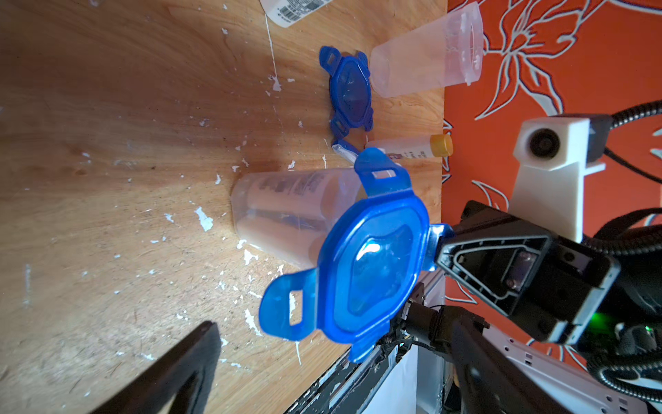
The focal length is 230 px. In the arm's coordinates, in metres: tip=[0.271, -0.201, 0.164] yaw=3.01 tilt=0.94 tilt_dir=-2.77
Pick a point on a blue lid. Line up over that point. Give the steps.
Blue lid: at (380, 243)
Going straight down, the gripper lands at: (302, 314)
Offset right in the image ~ 0.038 m
Offset up in the image ~ 0.027 m
Image right, in the arm's axes = (cos(yaw), sin(yaw)) = (cos(3.01), sin(3.01)) = (-0.991, 0.131)
Image up, in the arm's axes = (-sin(yaw), cos(yaw)) = (-0.131, -0.991)
Move = offset right * image right + offset up * image up = 0.038 * (-0.991, 0.131) + 0.027 * (-0.131, -0.991) = (-0.041, -0.022) m
Goal = tip + move = (0.271, -0.201) + (-0.041, -0.022) = (0.230, -0.223) m
Distance to move = sqrt((-0.041)**2 + (-0.022)**2) = 0.047 m
Lined up before moving (within 0.02 m)? 0.047 >= 0.02, so no
